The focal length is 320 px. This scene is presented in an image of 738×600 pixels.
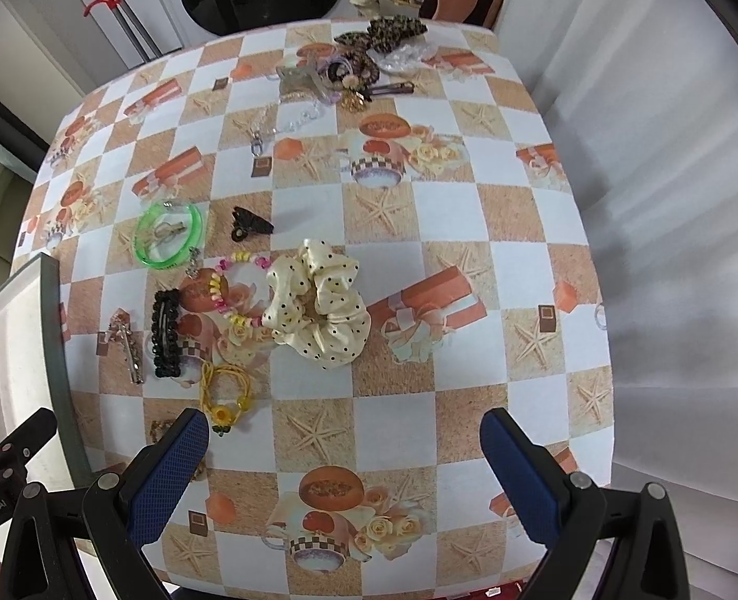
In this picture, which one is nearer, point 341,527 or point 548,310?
point 341,527

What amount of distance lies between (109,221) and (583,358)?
0.537 m

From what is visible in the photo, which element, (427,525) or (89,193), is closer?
(427,525)

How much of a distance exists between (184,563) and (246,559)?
74 millimetres

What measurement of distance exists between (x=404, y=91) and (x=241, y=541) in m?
0.501

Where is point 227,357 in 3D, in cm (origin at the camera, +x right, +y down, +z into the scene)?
(-12.0, 4.8, 25.2)

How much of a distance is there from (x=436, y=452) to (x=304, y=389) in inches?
4.81

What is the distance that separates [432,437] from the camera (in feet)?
0.801

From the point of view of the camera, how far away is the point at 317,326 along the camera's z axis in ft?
0.789

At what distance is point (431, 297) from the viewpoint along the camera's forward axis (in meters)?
0.271

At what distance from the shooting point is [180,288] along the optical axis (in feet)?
0.868

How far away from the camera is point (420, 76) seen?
0.334m

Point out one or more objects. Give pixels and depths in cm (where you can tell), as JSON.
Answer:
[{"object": "cream polka-dot scrunchie", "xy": [320, 303], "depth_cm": 23.0}, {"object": "leopard bow", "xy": [382, 34]}, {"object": "yellow flower tie", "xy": [226, 390]}]

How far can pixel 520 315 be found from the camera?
270mm

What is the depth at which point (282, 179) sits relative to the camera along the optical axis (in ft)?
0.959

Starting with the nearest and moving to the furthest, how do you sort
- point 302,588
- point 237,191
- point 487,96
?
point 302,588
point 237,191
point 487,96

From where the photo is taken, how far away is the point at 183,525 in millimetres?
210

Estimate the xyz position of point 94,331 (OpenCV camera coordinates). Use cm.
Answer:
(-29.2, 2.8, 25.1)
